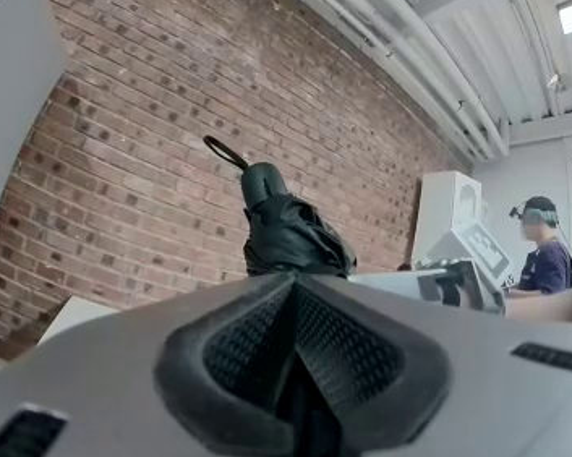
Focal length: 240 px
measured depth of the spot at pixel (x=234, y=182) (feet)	3.3
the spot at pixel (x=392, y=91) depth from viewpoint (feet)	5.0
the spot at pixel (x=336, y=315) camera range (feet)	0.3
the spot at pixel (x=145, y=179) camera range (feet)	2.7
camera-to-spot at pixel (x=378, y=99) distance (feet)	4.7
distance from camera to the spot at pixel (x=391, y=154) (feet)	5.0
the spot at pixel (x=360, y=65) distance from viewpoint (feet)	4.4
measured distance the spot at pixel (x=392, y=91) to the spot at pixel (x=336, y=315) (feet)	6.3
